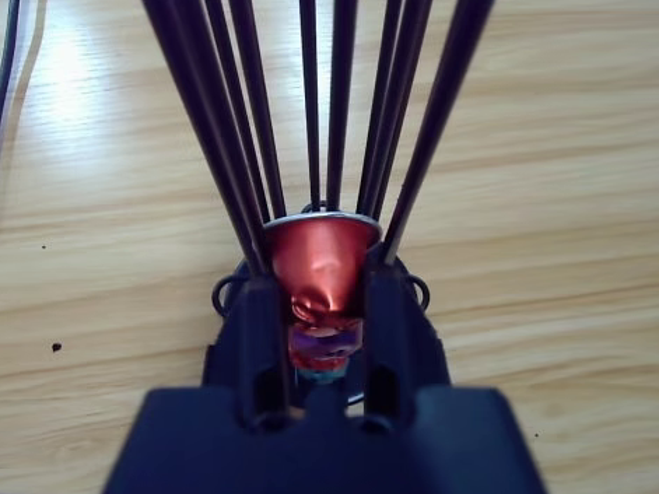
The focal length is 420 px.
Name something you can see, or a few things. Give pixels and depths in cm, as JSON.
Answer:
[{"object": "red capsule", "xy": [323, 267], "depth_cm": 9.9}]

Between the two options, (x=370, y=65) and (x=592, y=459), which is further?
(x=370, y=65)

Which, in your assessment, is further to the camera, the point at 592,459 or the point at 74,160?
the point at 74,160

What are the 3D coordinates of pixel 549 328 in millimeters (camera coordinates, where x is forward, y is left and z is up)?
(237, -126, -47)

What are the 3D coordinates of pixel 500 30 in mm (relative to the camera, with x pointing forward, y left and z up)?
(335, -129, 164)

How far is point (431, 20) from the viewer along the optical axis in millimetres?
333

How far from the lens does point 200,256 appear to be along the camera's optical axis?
0.249 meters

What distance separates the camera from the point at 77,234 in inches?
9.89

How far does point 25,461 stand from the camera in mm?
196

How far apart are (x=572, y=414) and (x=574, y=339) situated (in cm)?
4.2

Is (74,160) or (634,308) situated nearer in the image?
(634,308)

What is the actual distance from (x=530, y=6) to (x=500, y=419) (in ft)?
1.268

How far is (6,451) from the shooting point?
19.8cm

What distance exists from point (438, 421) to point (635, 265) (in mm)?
267

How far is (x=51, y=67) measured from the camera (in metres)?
0.306

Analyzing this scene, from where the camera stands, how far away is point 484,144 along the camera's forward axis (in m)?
0.290

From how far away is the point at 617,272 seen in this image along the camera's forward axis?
0.253m

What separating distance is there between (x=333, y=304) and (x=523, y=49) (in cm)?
31.5
